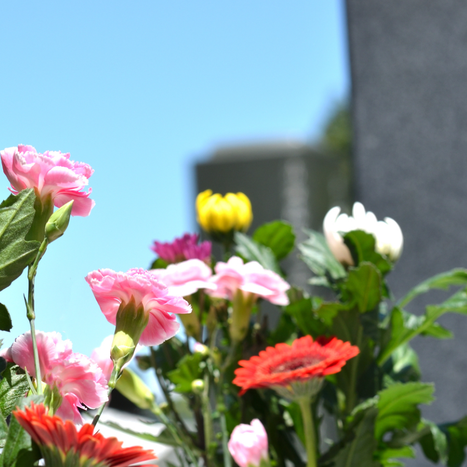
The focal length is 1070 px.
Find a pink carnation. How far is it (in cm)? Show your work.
Position in the image: (62, 372)
Endpoints: (17, 337), (104, 403)
Apparent span = √((104 − 17)² + (403 − 337)²) = 109 px
True span ≈ 6.4 cm
Depth = focal length × true span / apparent span = 1070 × 6.4 / 109 = 62.8 cm
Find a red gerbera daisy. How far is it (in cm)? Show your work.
Position in the image: (294, 366)
Endpoints: (233, 381), (357, 352)
Apparent span = √((357 − 233)² + (381 − 352)²) = 127 px
True span ≈ 8.7 cm
Depth = focal length × true span / apparent span = 1070 × 8.7 / 127 = 73.3 cm
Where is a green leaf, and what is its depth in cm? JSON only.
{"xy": [4, 246], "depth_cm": 59.1}
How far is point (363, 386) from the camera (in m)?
0.89
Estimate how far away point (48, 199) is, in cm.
61.6
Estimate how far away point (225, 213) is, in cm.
91.9
